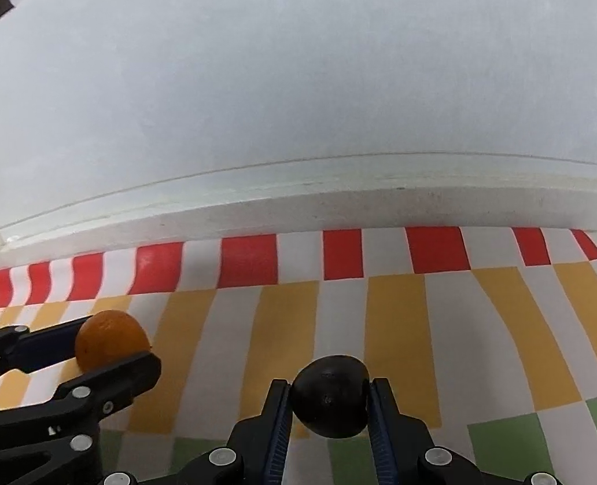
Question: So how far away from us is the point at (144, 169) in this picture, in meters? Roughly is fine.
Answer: 0.25 m

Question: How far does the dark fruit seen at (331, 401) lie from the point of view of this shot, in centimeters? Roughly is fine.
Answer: 10 cm

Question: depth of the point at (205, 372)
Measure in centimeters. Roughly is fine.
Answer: 19 cm

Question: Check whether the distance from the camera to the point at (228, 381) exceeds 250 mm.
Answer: no

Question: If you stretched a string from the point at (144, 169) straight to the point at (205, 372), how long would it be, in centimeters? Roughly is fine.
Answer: 16 cm

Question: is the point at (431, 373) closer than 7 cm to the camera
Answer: no

